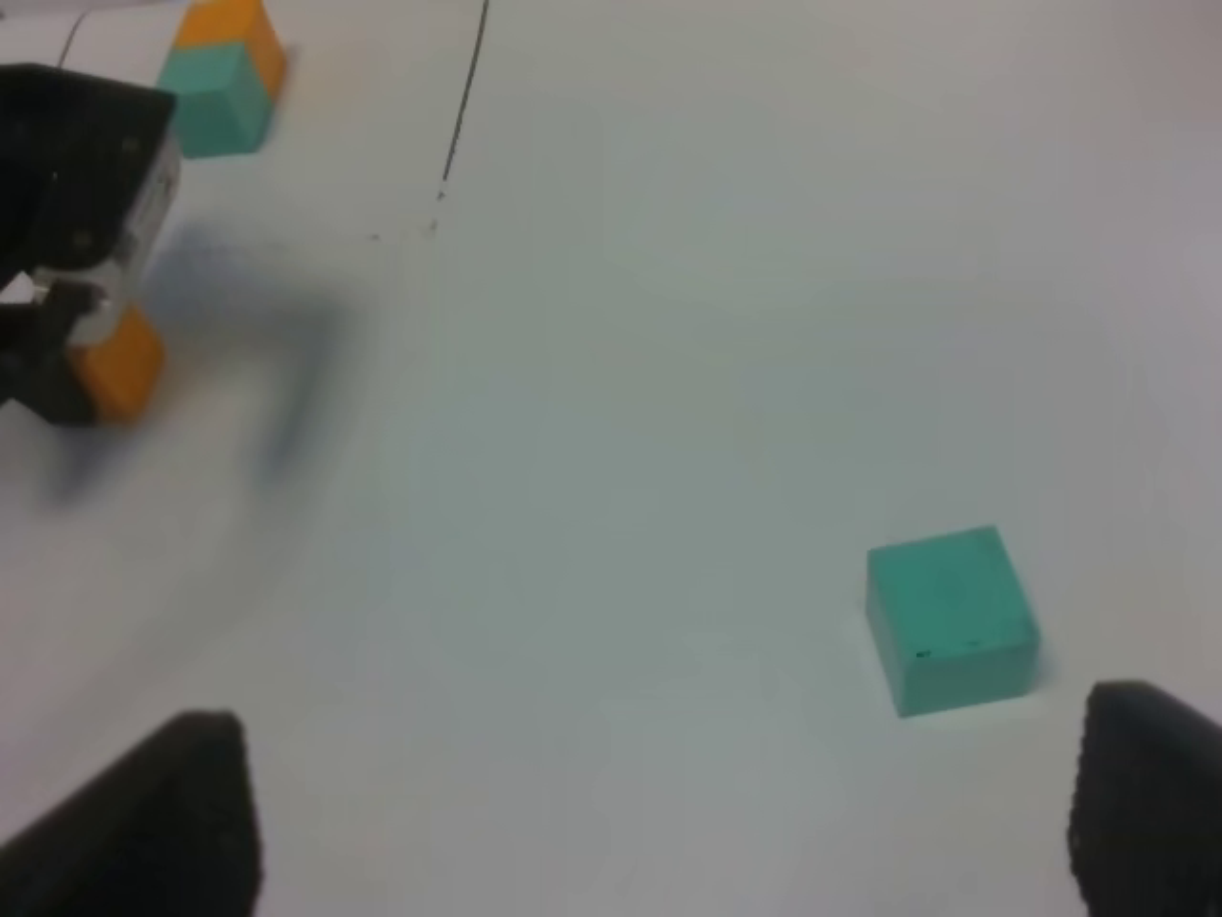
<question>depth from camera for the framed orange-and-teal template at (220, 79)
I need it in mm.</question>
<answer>585 millimeters</answer>
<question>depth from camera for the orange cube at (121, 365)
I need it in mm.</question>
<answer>487 millimeters</answer>
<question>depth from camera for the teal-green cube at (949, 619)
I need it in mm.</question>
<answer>349 millimeters</answer>
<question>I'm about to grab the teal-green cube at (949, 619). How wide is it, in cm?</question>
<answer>4.8 centimeters</answer>
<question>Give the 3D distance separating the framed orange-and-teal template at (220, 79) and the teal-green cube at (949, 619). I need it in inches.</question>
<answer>17.6 inches</answer>
